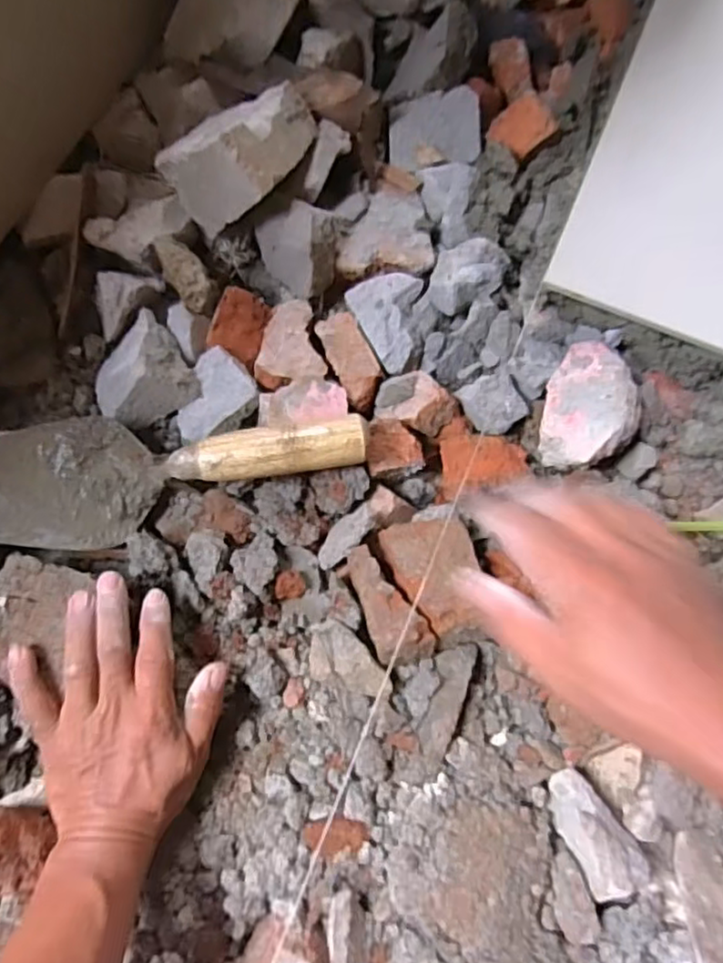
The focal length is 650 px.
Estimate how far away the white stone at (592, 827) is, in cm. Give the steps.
Edges: (560, 770), (631, 899)
Physical size ≈ 9.2 cm
Apparent size = √((631 - 560)² + (899 - 770)²) = 147 px
Depth = focal length · physical size / apparent size = 650 · 9.2 / 147 = 40.7 cm
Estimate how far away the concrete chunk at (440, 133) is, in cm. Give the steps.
Edges: (389, 131), (481, 131)
Physical size ≈ 7.6 cm
Apparent size = 481 - 389 = 92 px
Depth = focal length · physical size / apparent size = 650 · 7.6 / 92 = 53.7 cm
